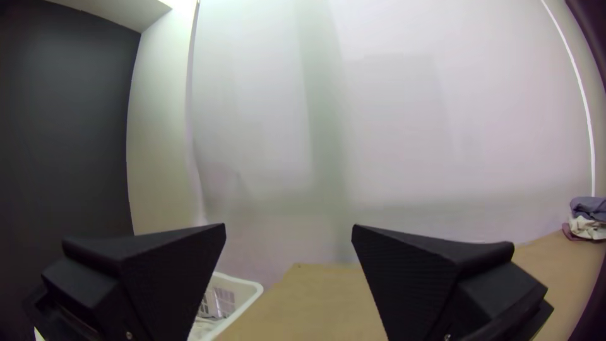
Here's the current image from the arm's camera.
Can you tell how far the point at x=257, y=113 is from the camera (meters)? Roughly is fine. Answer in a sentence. The point at x=257, y=113 appears at a camera distance of 0.69 m.
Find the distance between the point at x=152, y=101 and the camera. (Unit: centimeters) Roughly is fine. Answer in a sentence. From the viewpoint of this photo, the point at x=152, y=101 is 88 cm away.
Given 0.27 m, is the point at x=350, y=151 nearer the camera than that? no
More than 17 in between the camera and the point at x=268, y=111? yes
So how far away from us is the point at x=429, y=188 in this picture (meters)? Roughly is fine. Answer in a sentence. The distance from the camera to the point at x=429, y=188 is 0.53 m.
